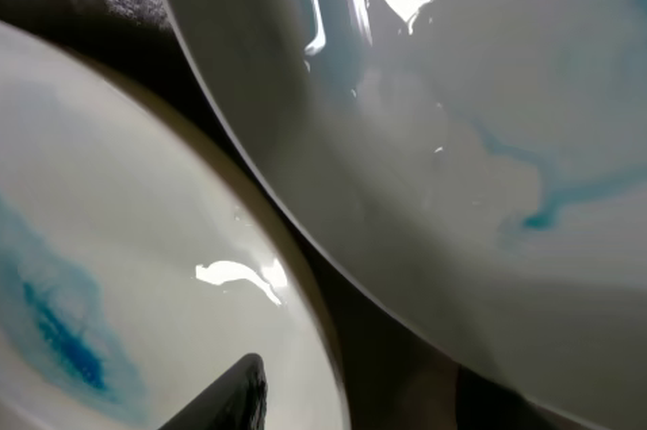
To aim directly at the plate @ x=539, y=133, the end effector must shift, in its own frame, up.
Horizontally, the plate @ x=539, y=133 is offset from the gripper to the right.
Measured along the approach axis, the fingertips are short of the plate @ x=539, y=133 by 13 millimeters.
